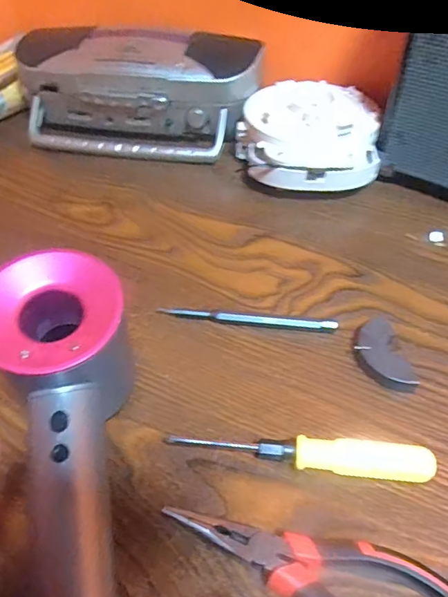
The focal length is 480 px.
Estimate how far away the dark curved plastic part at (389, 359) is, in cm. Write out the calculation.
Opposite edges: (374, 317), (411, 391)
Actual span parallel to the image plane ≈ 5.9 cm
Span in the image = √((411 − 374)² + (391 − 317)²) = 83 px
Distance = focal length × actual span ÷ span in the image = 480 × 5.9 ÷ 83 = 34.1 cm
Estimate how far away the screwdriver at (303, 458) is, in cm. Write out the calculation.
Opposite edges: (167, 438), (438, 466)
Actual span parallel to the image plane ≈ 16.5 cm
Span in the image = √((438 − 167)² + (466 − 438)²) = 272 px
Distance = focal length × actual span ÷ span in the image = 480 × 16.5 ÷ 272 = 29.1 cm
